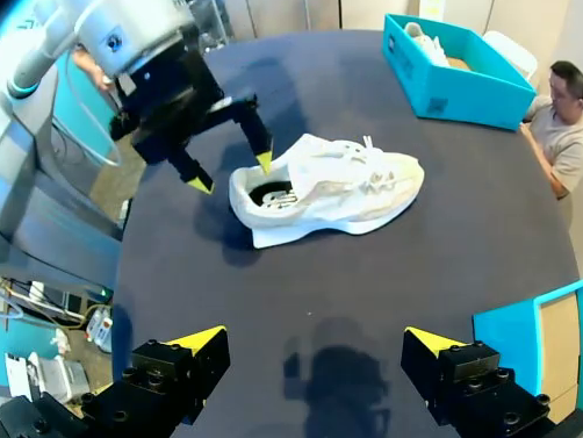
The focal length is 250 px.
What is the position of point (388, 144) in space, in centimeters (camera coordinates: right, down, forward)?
(18.0, -14.5, 42.4)

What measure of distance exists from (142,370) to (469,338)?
38.1 cm

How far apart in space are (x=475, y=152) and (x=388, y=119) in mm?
199

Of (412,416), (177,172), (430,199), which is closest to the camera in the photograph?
(412,416)

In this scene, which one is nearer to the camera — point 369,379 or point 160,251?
point 369,379

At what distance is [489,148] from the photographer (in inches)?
15.28

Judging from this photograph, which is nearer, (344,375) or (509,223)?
(344,375)

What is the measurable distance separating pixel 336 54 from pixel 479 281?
27.83 inches

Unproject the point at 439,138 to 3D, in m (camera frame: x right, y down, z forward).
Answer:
(0.295, -0.172, 0.414)

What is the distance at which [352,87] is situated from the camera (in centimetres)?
52.1

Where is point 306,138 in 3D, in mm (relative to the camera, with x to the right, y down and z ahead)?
(17, -105, 308)

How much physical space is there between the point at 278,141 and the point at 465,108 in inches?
16.21

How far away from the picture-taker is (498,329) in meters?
0.24

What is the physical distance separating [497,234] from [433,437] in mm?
348

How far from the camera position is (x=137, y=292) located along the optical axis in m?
0.38

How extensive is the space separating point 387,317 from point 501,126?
1.777ft

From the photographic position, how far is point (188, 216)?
1.406ft

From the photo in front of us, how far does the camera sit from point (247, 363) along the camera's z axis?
0.983 ft

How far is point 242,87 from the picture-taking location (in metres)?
0.60

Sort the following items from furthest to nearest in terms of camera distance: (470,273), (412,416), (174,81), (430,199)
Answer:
(430,199), (470,273), (412,416), (174,81)

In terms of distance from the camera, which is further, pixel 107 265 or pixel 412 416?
pixel 107 265

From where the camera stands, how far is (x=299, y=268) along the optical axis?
0.35 metres

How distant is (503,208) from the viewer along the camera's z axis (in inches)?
12.83
